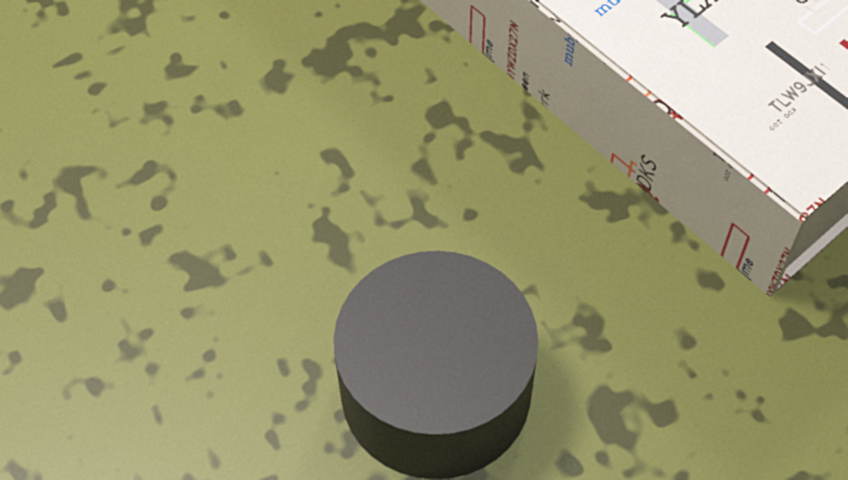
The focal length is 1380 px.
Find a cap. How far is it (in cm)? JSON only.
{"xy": [436, 363], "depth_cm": 25.6}
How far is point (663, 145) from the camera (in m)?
0.285
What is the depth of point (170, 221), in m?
0.300
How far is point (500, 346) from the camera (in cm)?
25.8
